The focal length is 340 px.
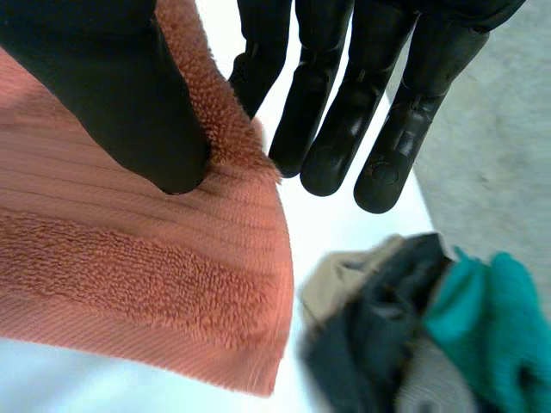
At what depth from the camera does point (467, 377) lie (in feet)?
0.805

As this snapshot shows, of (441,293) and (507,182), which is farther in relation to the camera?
(507,182)

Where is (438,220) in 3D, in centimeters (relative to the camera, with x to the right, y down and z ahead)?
(32.3, 3.3, 65.8)

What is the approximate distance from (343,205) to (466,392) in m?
0.239

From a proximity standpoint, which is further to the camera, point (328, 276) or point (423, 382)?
point (328, 276)

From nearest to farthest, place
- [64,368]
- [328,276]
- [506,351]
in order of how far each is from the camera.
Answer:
1. [64,368]
2. [506,351]
3. [328,276]

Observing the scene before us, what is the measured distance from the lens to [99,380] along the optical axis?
195 millimetres

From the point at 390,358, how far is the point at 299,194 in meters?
0.180

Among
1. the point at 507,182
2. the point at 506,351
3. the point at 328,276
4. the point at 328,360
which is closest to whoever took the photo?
the point at 506,351

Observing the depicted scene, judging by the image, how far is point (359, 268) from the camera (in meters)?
0.352

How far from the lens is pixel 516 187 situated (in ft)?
1.855

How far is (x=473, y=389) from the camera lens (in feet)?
0.787

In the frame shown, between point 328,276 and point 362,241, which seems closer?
point 328,276

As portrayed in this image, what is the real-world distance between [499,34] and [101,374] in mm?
680

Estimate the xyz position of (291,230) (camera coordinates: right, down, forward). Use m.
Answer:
(0.019, 0.027, 0.347)

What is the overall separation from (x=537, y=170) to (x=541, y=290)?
208mm

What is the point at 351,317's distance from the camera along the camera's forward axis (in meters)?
0.306

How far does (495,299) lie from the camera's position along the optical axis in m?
0.278

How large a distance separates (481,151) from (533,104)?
0.099 metres

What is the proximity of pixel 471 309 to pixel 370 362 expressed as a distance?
9.4 cm

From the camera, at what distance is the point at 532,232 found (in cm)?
56.6

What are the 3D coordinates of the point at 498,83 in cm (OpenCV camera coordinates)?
(37.0, -19.6, 54.9)

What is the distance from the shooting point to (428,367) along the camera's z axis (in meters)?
0.259
